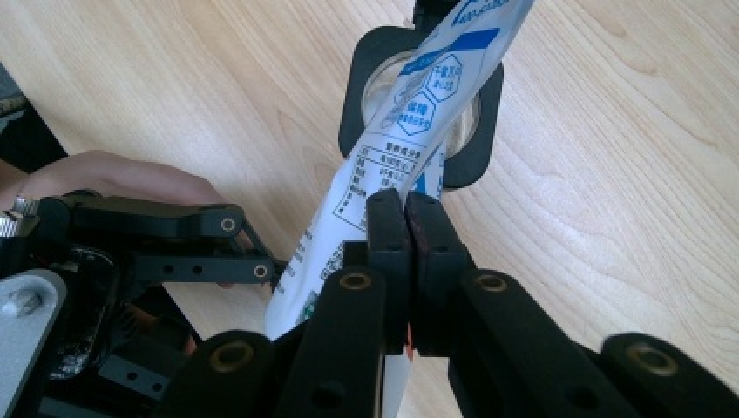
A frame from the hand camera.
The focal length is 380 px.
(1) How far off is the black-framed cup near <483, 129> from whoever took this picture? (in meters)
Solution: About 0.180 m from the camera.
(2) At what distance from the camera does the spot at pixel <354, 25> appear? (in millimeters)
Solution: That's 266 mm.
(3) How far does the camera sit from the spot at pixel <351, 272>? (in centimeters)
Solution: About 7.6 cm from the camera.
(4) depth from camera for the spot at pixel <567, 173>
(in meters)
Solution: Roughly 0.259 m.
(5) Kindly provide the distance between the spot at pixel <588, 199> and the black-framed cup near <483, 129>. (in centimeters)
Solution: That's roughly 12.7 cm.
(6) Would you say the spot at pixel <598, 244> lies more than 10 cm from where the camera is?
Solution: yep
